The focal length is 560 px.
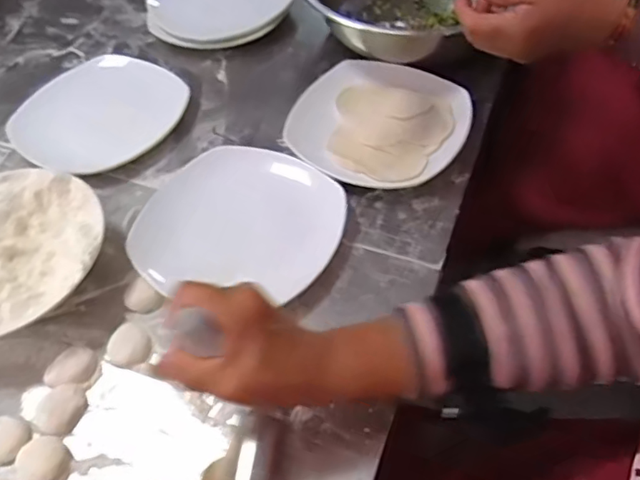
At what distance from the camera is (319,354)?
372 mm

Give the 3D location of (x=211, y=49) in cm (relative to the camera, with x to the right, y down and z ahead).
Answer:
(-13.9, -24.6, 71.4)

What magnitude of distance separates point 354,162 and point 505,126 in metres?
0.22

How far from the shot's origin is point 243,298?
0.35 metres

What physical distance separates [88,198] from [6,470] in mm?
226

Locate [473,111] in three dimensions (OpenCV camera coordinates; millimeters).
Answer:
(169, -142, 614)

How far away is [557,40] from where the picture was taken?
512mm

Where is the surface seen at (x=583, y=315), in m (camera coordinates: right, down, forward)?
(0.175, 0.049, 0.375)

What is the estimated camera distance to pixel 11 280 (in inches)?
18.86

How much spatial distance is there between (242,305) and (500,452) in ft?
0.84

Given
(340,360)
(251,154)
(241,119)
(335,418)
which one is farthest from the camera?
(241,119)

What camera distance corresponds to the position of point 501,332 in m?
0.37

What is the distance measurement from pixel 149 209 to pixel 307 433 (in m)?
0.26

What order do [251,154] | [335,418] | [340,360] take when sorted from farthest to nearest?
[251,154] > [335,418] > [340,360]

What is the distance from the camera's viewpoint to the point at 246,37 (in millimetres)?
726

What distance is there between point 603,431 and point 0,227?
1.725 ft

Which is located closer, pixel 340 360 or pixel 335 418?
pixel 340 360

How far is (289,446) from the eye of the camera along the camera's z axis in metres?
0.41

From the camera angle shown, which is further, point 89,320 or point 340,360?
point 89,320

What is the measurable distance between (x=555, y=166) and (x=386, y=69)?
236mm

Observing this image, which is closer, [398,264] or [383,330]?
[383,330]

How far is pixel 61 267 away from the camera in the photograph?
1.536ft

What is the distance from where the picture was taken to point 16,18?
799mm
